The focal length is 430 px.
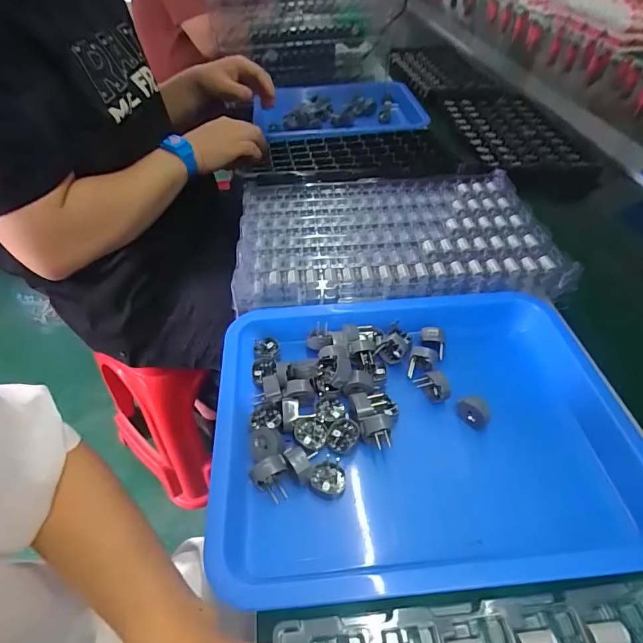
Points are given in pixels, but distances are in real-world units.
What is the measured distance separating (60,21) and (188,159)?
0.213 m

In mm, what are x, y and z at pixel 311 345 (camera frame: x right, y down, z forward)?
(-10, 24, 423)

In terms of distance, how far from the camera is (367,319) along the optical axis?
0.440m

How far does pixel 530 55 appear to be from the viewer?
1.578 meters

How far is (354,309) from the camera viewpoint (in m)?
0.442

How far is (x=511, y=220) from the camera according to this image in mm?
525

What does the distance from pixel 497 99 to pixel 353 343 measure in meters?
0.813

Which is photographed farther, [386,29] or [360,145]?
[386,29]

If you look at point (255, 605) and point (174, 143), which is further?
point (174, 143)

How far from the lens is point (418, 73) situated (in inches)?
43.38

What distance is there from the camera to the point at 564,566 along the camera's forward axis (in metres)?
0.270

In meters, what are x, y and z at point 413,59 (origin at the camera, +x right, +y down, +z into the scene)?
(0.252, -0.718, 1.167)

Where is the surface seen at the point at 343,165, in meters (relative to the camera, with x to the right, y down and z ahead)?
(0.033, -0.240, 0.654)

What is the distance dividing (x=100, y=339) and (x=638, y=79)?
4.718 ft

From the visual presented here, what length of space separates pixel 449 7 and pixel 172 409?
2200 millimetres

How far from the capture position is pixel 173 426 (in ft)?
3.205

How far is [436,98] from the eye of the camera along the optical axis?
0.984 meters

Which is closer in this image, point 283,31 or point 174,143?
point 174,143

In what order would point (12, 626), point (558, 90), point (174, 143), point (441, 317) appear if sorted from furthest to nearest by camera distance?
1. point (558, 90)
2. point (174, 143)
3. point (441, 317)
4. point (12, 626)

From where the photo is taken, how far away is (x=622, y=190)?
683 mm

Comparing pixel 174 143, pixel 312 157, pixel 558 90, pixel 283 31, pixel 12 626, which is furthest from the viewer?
pixel 558 90

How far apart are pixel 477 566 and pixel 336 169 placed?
535mm

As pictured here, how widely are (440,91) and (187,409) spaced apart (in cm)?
92.6
